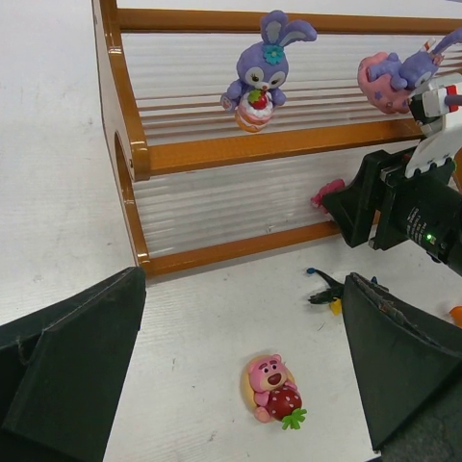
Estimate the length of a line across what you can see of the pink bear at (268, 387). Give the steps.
Physical span ≈ 3.7 cm
Opposite edges: (254, 395), (289, 377)
Span in pixels = √((289 − 254)² + (395 − 377)²) = 39 px
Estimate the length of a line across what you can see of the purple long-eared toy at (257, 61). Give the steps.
Physical span ≈ 3.3 cm
Opposite edges: (242, 54), (286, 75)
Span in pixels = √((286 − 242)² + (75 − 54)²) = 49 px
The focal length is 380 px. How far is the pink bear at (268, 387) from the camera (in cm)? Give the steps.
Depth = focal length × physical span ÷ span in pixels = 380 × 3.7 ÷ 39 = 36.1 cm
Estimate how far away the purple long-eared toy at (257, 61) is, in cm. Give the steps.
Depth = focal length × physical span ÷ span in pixels = 380 × 3.3 ÷ 49 = 25.6 cm
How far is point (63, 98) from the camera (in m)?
0.419
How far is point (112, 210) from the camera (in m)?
0.396
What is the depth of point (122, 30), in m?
0.283
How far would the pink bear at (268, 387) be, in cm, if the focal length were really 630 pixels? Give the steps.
Depth = focal length × physical span ÷ span in pixels = 630 × 3.7 ÷ 39 = 59.8 cm
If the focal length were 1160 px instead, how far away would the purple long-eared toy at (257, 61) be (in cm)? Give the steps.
Depth = focal length × physical span ÷ span in pixels = 1160 × 3.3 ÷ 49 = 78.1 cm
